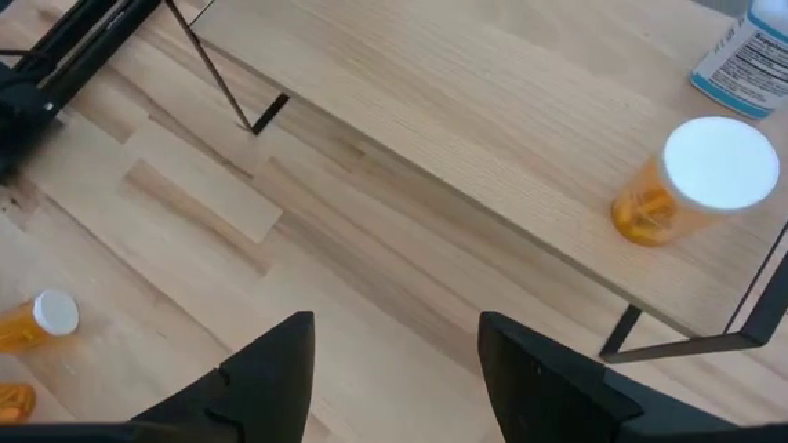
Query: Right or left: which way to slide the gripper toward the white bottle located at column 763, row 55?
Result: Right.
Query: Please say if the orange bottle located at column 701, row 180 is on the left or right of the tool.
Result: Right.
Query: how far ahead along the gripper direction is the white bottle located at column 763, row 55
Answer in m. Roughly is fine.
Result: 0.16m.
Query: Report the distance the orange bottle located at column 701, row 180 lies ahead of the fingertips along the gripper's heading. Answer in m. Roughly is fine.
Result: 0.10m.
Query: For the tool to point directly at the white bottle located at column 763, row 55, does it move up or down in the camera picture?
Result: Up.
